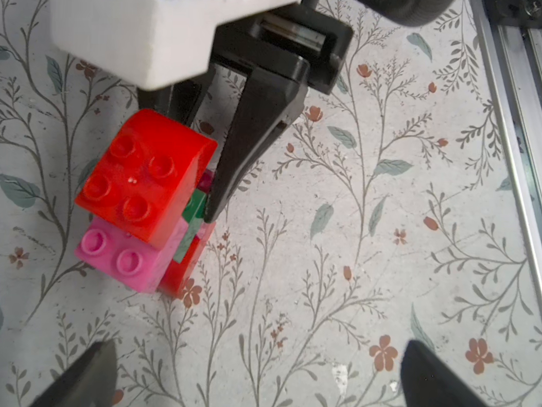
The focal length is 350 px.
What is the projected distance from the fingertips to the pink brick at (143, 272) along the approach direction? Use m. Digits only.
0.035
aligned with the pink brick at (143, 272) within 0.023 m? (yes/no)
no
